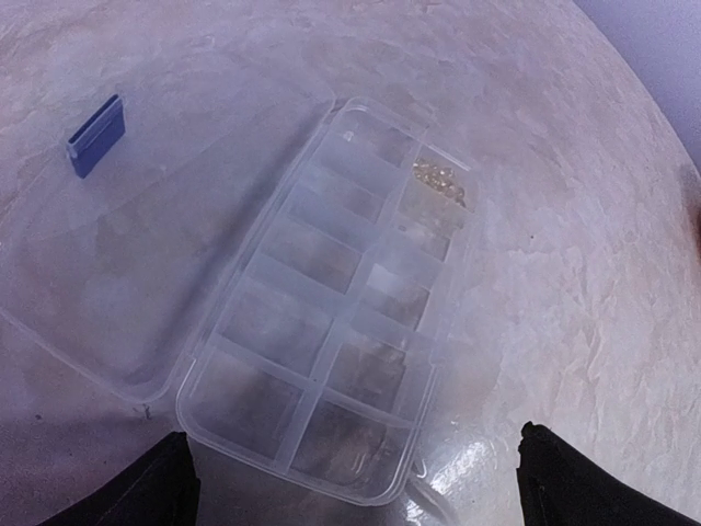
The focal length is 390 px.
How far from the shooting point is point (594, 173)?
0.696 ft

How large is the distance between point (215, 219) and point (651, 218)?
0.945 feet

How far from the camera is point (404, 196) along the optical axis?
152 millimetres

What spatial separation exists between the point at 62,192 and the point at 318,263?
3.75 inches

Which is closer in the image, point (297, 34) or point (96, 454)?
point (96, 454)

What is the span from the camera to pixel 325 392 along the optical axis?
0.117 metres

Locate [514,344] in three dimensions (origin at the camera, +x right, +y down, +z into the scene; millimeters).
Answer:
(66, 33, 146)

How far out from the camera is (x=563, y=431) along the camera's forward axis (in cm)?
14.1

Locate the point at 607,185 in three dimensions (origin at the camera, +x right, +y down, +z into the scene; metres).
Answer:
(0.169, -0.051, 0.214)

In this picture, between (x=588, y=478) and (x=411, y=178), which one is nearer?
(x=588, y=478)

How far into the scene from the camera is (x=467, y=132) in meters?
0.179

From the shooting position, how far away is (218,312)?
114mm

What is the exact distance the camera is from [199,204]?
0.123 m

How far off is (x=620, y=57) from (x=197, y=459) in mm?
538

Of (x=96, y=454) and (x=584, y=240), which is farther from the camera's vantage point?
(x=584, y=240)

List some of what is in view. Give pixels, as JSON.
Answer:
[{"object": "clear pill box", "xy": [338, 295]}]

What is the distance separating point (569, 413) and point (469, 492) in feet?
0.202

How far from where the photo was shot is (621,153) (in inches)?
9.46
